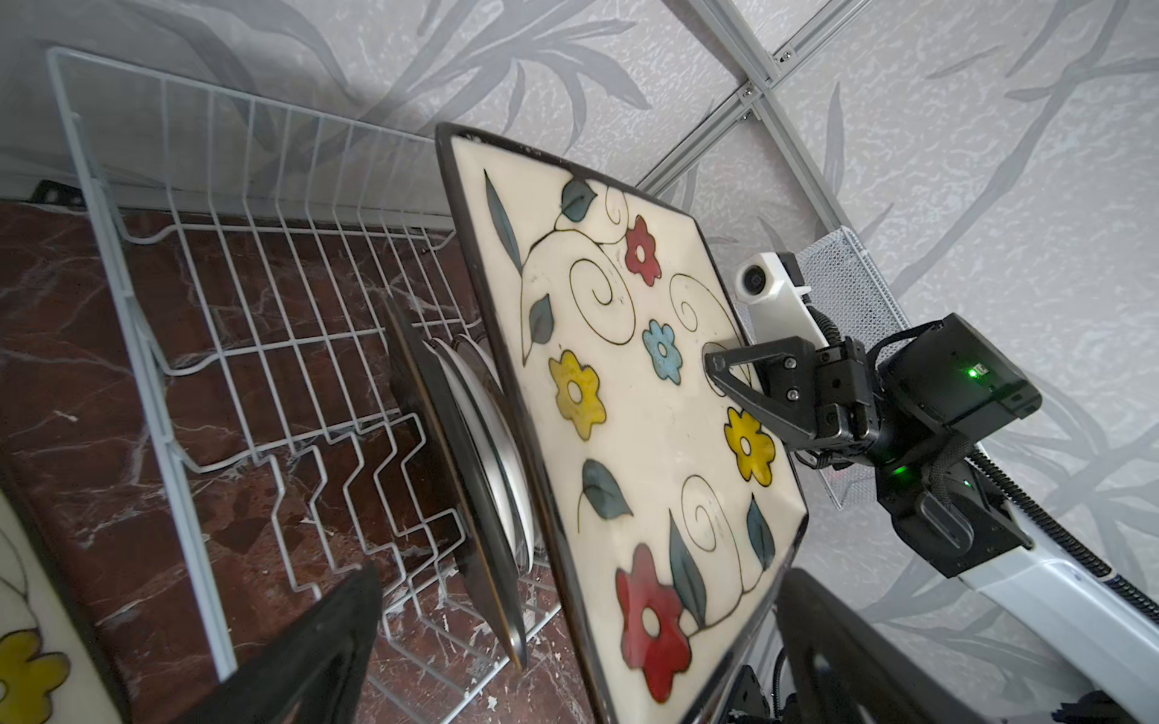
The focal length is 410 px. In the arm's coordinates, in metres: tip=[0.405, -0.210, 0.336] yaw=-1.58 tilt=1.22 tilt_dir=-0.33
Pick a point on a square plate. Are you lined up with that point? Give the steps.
Square plate: pixel (670, 504)
Spot straight below the gripper: (277, 657)
Gap right in the image: about 0.080 m
Gap up in the image: about 0.044 m
Image right, in the arm's axes = (cos(yaw), sin(yaw)) = (cos(-1.58), sin(-1.58)) = (-0.009, -1.000)
Image up, in the arm's axes = (-sin(yaw), cos(yaw)) = (1.000, -0.009)
Move = gap right * image right + gap up * image up = 0.080 * (-0.009, -1.000) + 0.044 * (1.000, -0.009) = (0.043, -0.080) m
New position = tip + move = (0.405, -0.210) + (0.043, -0.080) = (0.448, -0.290) m
Distance to move = sqrt(0.043^2 + (-0.080)^2) = 0.091 m
Lined up (within 0.02 m)? 0.091 >= 0.02, so no
